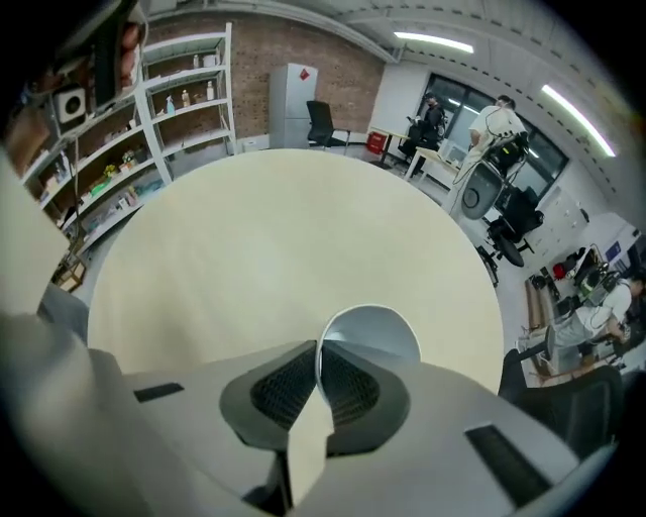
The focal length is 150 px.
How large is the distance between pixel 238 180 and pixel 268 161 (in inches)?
5.62

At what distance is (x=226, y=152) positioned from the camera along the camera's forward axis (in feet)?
6.439

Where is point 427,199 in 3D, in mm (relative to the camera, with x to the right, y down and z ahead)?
(349, -214, 412)

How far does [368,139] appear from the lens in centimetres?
338.7

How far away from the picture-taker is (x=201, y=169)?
37.5cm

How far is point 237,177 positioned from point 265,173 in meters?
0.080

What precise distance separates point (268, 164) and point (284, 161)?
0.172 ft

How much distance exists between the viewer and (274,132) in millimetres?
2081

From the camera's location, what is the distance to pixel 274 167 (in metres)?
0.409

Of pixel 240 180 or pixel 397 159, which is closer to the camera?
pixel 240 180

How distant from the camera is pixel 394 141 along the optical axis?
10.394ft

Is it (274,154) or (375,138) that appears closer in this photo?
(274,154)

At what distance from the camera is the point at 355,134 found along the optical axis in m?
3.387

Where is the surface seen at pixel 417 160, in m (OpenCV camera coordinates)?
(1.216, -1.309, 1.486)

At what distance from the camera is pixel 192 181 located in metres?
0.337

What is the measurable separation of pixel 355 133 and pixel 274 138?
254.3 centimetres

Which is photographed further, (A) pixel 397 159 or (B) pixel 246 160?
(A) pixel 397 159
